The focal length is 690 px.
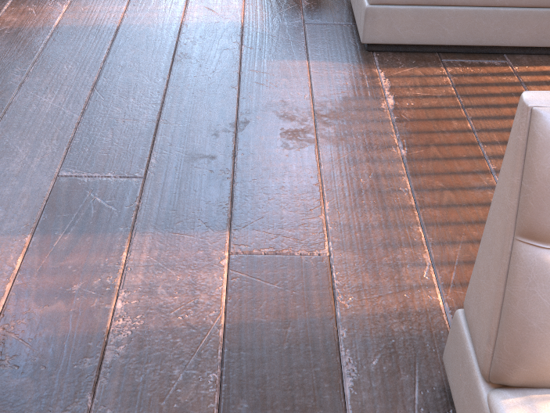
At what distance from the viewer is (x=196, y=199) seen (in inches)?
95.4

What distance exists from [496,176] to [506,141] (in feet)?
0.85

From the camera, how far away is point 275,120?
2.85 m

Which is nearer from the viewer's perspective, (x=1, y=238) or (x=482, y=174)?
(x=1, y=238)

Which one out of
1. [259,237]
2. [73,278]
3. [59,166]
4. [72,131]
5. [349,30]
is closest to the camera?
[73,278]

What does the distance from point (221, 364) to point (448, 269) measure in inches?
30.8

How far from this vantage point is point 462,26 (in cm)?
328

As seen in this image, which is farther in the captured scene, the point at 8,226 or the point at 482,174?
the point at 482,174

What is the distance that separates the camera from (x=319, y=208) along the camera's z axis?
240cm

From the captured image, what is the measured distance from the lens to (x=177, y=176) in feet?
8.28

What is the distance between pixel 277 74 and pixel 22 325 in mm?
1706

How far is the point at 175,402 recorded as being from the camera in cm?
176

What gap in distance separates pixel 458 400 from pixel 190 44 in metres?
2.29

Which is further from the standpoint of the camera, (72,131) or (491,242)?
(72,131)

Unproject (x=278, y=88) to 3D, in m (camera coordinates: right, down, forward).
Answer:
(0.02, -0.52, 3.06)

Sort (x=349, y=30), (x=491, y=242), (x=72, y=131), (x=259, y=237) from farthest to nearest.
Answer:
(x=349, y=30) > (x=72, y=131) > (x=259, y=237) > (x=491, y=242)

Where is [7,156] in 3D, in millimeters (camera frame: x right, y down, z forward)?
(-1012, -191, 2594)

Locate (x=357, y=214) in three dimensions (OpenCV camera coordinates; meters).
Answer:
(0.28, 0.03, 2.38)

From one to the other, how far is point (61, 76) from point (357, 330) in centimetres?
190

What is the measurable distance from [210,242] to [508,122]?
142 centimetres

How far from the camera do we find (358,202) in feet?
7.98

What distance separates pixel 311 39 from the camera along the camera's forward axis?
11.4 feet

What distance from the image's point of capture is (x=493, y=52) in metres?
3.39
